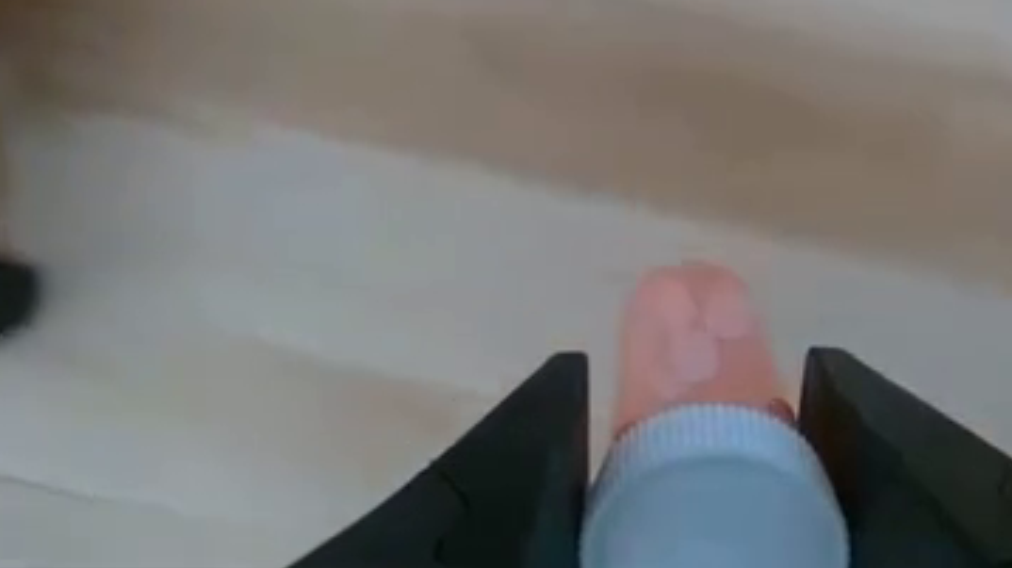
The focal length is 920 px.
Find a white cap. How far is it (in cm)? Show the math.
Location: (713, 546)
Edge pixels: (583, 536), (846, 536)
Apparent size = 846 − 583 = 263 px
Real size ≈ 2.5 cm
Distance from the camera = focal length × real size / apparent size = 920 × 2.5 / 263 = 8.7 cm
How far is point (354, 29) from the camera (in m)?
0.165
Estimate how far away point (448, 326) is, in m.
0.178
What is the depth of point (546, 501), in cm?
7.4
